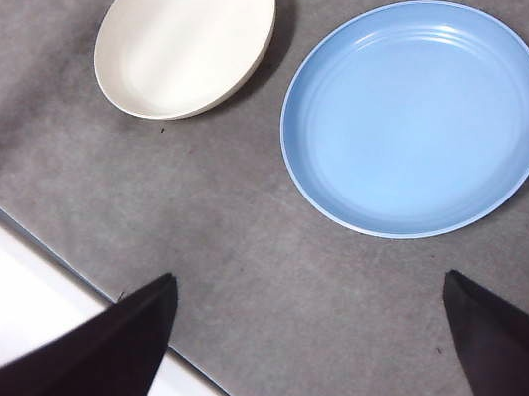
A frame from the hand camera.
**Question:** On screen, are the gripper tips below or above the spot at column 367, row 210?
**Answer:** The gripper tips appear below the spot at column 367, row 210 in the photo.

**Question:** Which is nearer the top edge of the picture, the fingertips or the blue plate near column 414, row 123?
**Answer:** The blue plate near column 414, row 123 is closer to the top edge than the fingertips.

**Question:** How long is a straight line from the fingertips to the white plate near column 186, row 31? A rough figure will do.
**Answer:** I estimate 41 cm.

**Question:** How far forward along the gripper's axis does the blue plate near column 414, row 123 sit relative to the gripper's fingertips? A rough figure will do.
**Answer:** 25 cm or so.

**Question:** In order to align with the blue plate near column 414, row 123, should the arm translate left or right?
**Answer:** Going by the photo, right.

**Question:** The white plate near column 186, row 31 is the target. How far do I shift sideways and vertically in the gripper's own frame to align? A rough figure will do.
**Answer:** You'd move 13 cm to the left and 5 cm up.

